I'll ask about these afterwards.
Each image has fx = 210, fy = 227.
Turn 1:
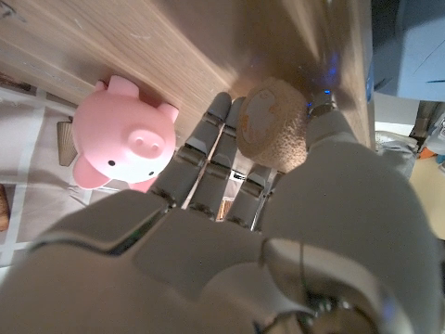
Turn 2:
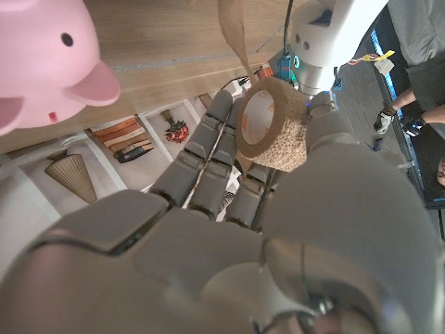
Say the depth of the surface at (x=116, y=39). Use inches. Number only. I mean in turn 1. 7.2
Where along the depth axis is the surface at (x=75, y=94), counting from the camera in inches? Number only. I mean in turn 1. 19.5
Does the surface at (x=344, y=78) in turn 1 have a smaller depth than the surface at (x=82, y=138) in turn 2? Yes
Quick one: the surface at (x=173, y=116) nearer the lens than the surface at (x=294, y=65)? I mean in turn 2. No
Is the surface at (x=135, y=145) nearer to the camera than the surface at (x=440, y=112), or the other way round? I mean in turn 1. surface at (x=135, y=145)
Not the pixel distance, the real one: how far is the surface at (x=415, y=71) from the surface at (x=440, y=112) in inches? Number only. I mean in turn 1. 32.1
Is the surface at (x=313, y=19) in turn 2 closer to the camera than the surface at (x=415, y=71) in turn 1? Yes
